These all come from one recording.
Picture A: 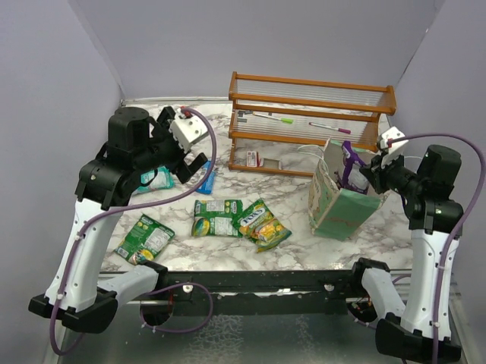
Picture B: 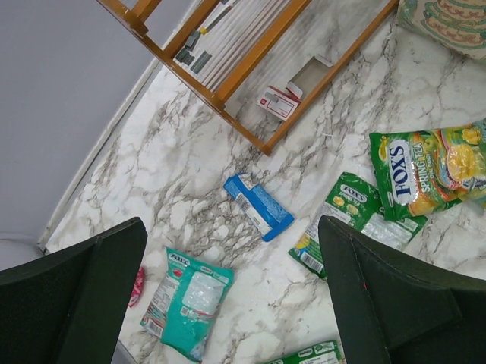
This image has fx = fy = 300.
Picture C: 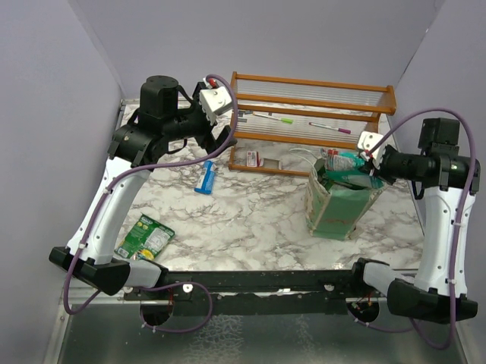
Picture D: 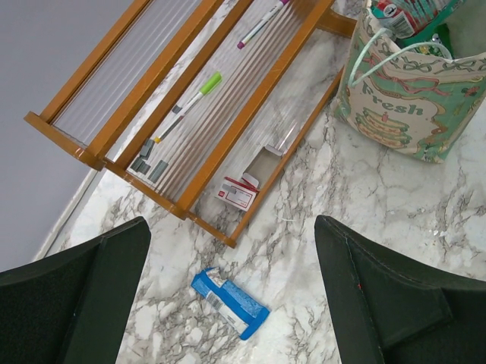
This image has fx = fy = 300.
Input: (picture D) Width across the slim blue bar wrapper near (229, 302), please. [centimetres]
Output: 5.2 centimeters
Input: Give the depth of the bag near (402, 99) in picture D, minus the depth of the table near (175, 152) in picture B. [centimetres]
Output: -25.0 centimeters
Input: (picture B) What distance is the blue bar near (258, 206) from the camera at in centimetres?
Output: 49.6 centimeters
